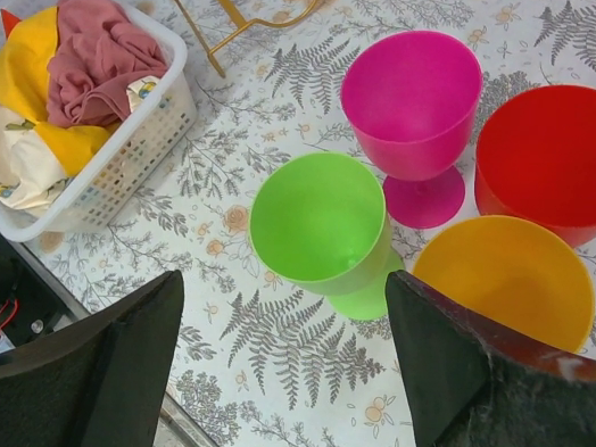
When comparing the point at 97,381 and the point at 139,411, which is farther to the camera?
the point at 139,411

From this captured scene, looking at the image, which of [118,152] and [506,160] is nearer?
[506,160]

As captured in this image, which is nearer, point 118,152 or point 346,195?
point 346,195

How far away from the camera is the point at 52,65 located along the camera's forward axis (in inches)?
18.00

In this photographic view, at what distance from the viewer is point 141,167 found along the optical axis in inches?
19.82

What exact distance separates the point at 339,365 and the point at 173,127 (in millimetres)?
314

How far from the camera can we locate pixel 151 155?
0.502m

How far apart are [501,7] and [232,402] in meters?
0.480

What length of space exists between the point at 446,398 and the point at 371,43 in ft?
1.552

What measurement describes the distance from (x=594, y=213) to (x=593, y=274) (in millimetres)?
126

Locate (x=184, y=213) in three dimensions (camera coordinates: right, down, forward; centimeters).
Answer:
(-12.7, -1.1, 49.7)

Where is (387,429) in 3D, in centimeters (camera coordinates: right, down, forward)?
(7.2, 16.7, 36.2)

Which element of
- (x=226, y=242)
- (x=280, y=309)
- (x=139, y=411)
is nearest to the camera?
(x=139, y=411)

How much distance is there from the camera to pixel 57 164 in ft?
1.391

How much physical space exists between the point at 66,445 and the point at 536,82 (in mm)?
474

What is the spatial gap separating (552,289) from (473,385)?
7.37 inches

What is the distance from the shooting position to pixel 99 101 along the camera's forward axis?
1.415 feet

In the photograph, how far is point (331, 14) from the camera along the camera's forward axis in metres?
0.534

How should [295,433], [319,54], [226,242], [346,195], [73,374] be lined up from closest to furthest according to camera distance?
[73,374], [346,195], [295,433], [226,242], [319,54]

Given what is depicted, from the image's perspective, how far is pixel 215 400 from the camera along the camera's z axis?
41.3cm

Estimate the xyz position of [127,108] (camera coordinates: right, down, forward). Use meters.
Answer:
(-0.174, -0.117, 0.448)

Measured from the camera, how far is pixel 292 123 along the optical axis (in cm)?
49.5

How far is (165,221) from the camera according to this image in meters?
0.502
